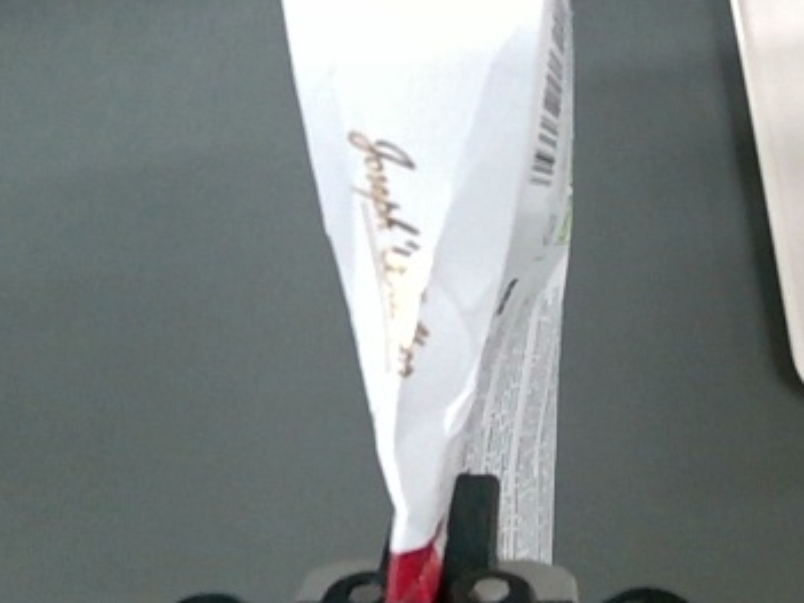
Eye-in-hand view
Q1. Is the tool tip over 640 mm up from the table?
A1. Nope

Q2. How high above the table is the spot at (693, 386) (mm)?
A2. 0 mm

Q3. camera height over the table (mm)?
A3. 459 mm

